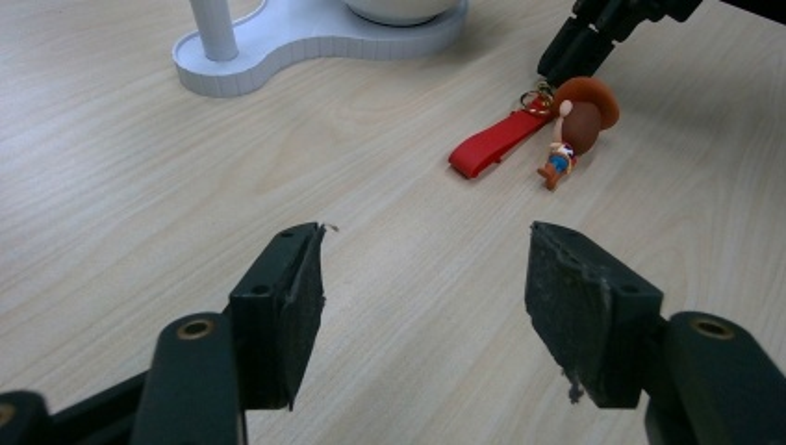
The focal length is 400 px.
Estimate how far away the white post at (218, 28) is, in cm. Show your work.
Physical span ≈ 1.8 cm
Edges: (199, 33), (230, 26)
Span in the image = √((230 - 199)² + (33 - 26)²) = 32 px
Distance from the camera = focal length · physical span / span in the image = 400 · 1.8 / 32 = 22.5 cm
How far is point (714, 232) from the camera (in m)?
0.226
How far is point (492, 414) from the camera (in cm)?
15.5
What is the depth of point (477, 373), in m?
0.163
